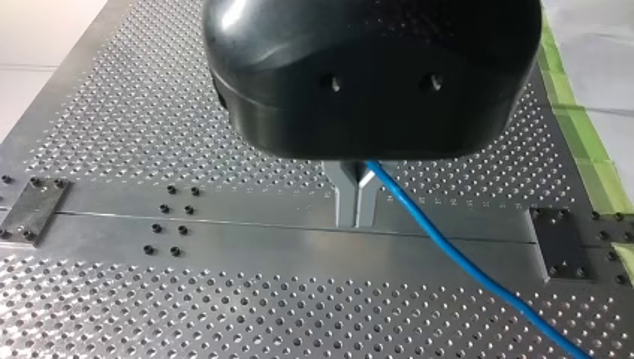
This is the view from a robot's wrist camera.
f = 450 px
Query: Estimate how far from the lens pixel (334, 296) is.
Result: 483 mm.
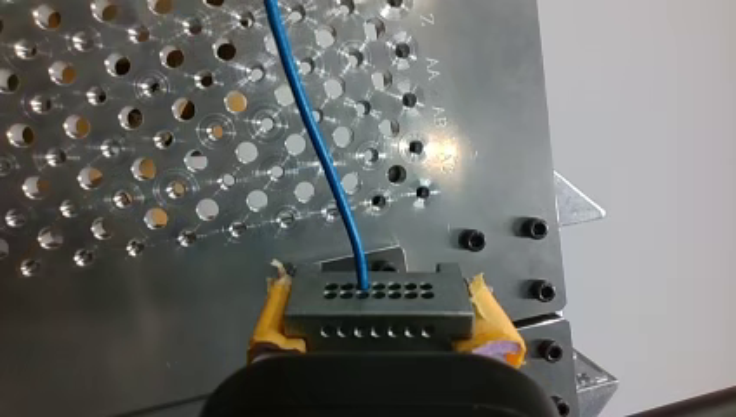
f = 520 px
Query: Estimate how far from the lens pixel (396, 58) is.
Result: 217 mm.
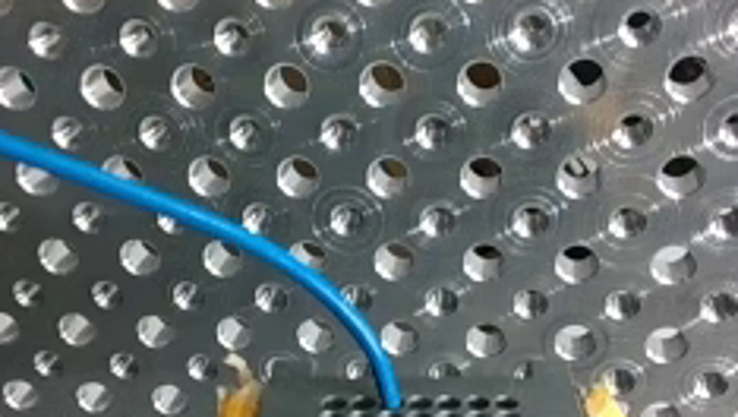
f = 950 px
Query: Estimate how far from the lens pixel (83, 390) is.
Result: 244 mm.
